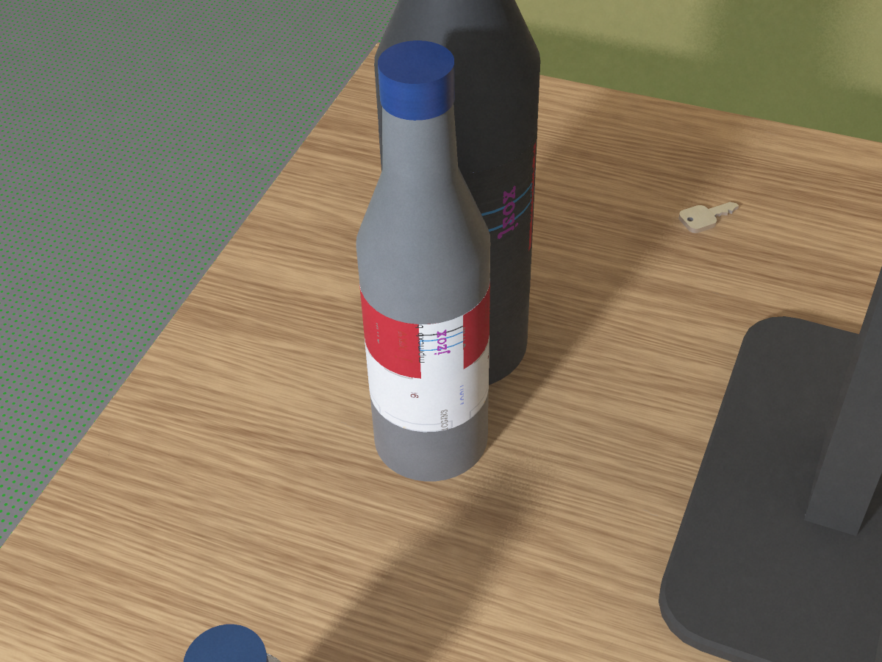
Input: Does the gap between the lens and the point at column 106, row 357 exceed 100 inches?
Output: no
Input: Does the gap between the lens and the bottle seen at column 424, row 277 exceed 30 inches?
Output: no
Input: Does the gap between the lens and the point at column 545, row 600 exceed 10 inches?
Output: yes
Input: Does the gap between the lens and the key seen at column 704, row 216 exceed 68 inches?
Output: no
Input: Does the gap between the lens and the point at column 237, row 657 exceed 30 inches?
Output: no
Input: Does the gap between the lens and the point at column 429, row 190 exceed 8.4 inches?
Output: yes
